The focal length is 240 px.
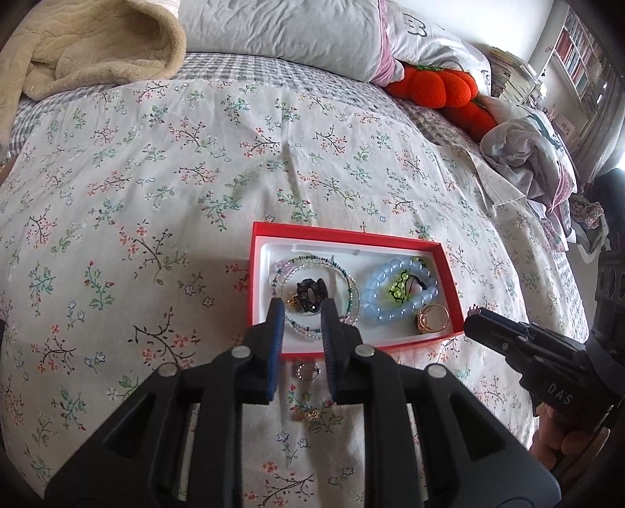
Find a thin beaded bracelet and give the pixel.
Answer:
(296, 260)

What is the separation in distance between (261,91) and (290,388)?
0.401 meters

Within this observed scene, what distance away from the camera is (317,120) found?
35.0 cm

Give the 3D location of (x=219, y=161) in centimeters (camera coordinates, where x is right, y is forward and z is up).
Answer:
(-10.9, 29.1, 11.1)

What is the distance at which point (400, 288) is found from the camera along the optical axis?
0.189 m

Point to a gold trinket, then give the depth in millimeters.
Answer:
(308, 416), 155 millimeters

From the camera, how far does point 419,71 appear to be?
0.562 metres

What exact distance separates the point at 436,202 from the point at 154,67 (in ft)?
1.786

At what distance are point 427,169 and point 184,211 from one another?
16.49 inches

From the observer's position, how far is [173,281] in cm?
17.8

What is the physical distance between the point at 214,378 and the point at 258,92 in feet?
1.285

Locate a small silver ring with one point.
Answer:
(307, 371)

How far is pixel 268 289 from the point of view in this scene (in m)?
0.163

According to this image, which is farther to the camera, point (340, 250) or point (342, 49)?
point (342, 49)

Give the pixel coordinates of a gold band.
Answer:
(431,319)

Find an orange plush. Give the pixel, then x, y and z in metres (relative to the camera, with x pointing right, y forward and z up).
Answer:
(437,86), at (0.416, 0.532, 0.493)

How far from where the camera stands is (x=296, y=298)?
165 mm

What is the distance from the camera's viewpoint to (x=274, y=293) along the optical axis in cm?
16.4

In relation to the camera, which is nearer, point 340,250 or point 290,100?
point 340,250

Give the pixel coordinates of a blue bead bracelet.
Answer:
[374, 281]

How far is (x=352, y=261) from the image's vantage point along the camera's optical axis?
0.196 meters

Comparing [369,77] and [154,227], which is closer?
[154,227]

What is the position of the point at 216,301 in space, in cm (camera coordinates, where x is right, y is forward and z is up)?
(-7.0, 18.5, -4.5)
